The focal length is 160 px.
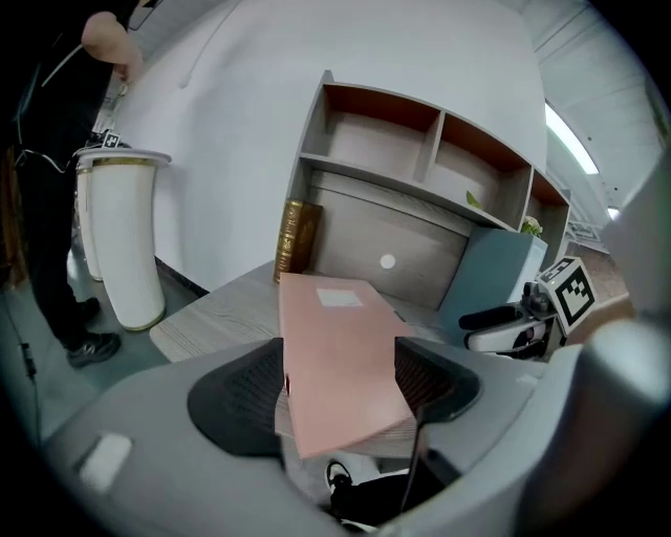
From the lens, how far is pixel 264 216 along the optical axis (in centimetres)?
54.2

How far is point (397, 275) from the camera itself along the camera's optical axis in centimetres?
51.7

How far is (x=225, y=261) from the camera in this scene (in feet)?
2.118

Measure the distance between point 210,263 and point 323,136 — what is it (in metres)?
0.760

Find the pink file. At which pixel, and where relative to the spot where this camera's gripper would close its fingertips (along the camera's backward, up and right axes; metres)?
(336, 356), offset (-0.078, -0.064, -0.009)

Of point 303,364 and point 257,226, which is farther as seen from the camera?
point 257,226

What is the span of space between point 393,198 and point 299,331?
1.396 feet

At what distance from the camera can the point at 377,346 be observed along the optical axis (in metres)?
0.221

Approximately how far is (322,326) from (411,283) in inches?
15.74

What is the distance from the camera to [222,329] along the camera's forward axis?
9.07 inches

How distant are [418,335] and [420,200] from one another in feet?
1.233

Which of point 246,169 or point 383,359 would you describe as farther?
point 246,169

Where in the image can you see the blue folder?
(492, 277)

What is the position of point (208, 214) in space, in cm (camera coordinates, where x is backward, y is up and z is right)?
(-59.1, 23.6, -59.4)

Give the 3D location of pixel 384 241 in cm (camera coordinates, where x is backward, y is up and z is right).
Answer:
(-49.3, 7.7, 15.1)

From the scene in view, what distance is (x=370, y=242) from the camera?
0.502m

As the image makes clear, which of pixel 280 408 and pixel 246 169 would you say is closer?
pixel 280 408

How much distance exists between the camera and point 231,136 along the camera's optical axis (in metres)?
0.468

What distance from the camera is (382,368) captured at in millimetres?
185
